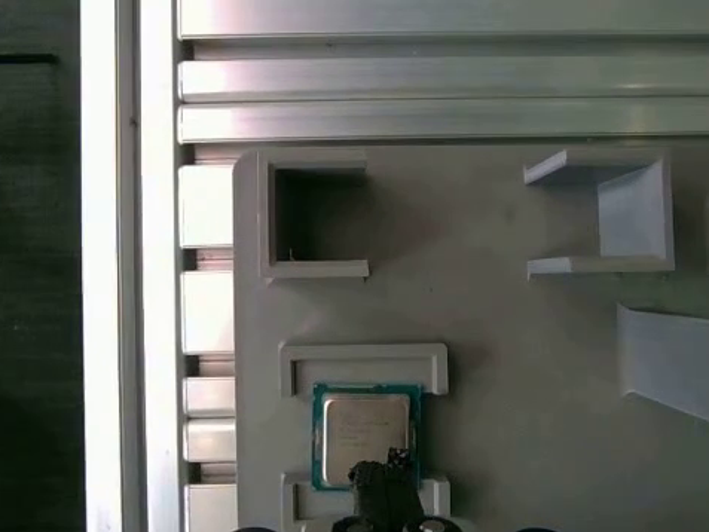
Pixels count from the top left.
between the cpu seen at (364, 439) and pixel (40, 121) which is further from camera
Pixel (40, 121)
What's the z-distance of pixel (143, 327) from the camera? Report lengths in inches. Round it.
9 inches
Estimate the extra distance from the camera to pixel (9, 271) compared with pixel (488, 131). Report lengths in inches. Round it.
33 inches
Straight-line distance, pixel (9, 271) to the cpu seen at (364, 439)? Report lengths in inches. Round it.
42 inches
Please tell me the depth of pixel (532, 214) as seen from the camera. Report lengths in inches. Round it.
9 inches
